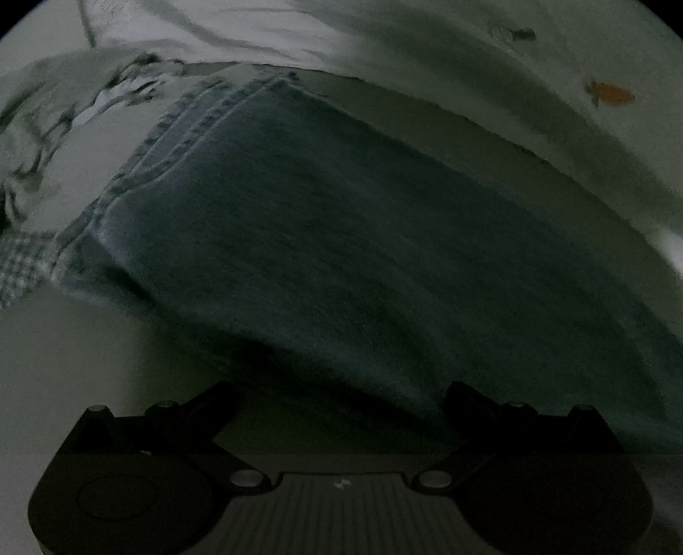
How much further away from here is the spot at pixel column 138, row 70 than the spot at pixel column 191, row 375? Roughly 0.11 m.
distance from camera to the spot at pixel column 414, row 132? Roughly 0.27 m.
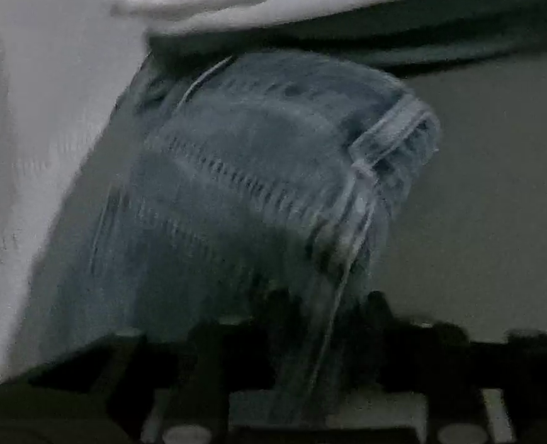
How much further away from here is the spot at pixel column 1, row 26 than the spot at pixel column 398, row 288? Roughly 0.20 m.
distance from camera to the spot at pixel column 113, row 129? Roughly 0.47 m.
